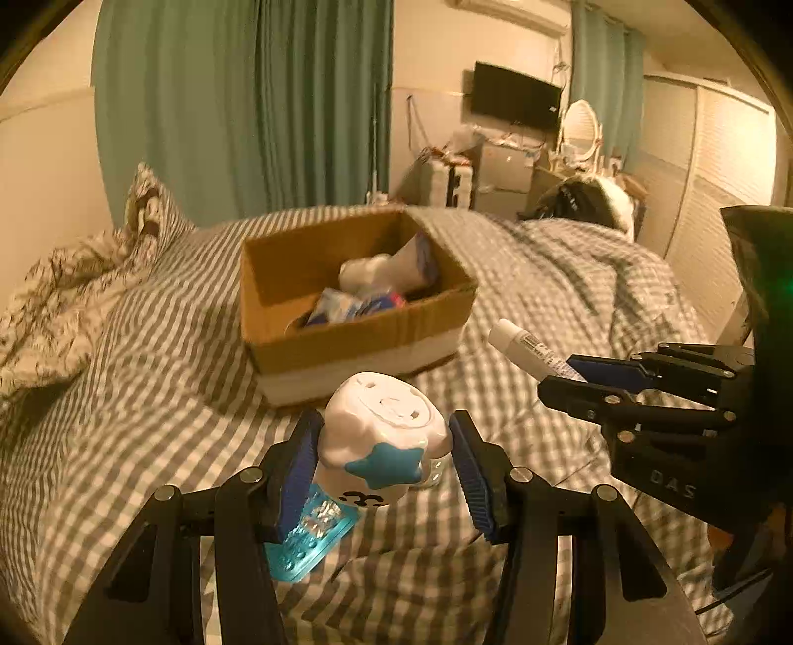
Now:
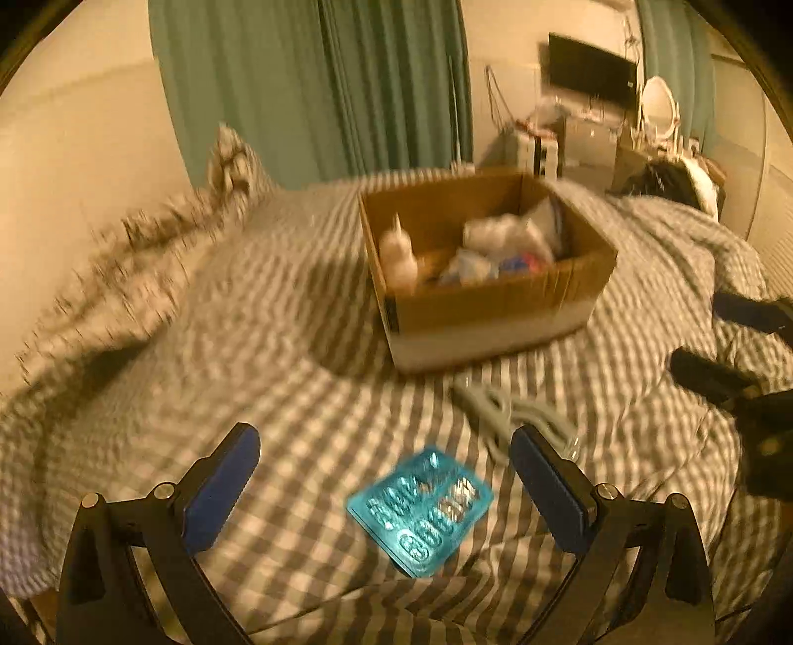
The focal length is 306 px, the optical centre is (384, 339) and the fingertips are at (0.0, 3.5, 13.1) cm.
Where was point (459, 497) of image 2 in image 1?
[324, 517]
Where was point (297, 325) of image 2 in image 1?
[189, 366]
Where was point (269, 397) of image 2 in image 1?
[159, 432]
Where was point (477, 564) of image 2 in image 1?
[339, 574]
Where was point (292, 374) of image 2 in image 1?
[180, 413]
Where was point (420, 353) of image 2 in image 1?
[286, 390]
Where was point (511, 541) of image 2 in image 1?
[374, 555]
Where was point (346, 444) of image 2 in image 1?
[219, 471]
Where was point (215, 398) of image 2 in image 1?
[119, 432]
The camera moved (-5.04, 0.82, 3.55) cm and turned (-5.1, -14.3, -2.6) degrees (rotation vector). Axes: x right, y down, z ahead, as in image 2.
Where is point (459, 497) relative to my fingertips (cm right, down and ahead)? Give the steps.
In image 1: (324, 517)
Lens distortion: too large to triangulate
Depth by eye ≈ 18.3 cm
Right of the camera ≈ 5.1 cm
Down from the camera ≈ 10.7 cm
Offset = (right, down, depth) − fingertips = (5.1, 10.7, 18.3) − (0.0, 3.5, 13.1) = (5.1, 7.2, 5.2) cm
If I closed now, would that point be between the fingertips? no
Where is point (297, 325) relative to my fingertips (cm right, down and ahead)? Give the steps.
In image 1: (189, 366)
Lens distortion: too large to triangulate
Depth by eye ≈ 30.9 cm
Right of the camera ≈ -9.1 cm
Down from the camera ≈ -1.5 cm
Offset = (right, down, depth) − fingertips = (-9.1, -1.5, 30.9) − (0.0, 3.5, 13.1) = (-9.1, -5.0, 17.8) cm
If I closed now, would that point be between the fingertips? no
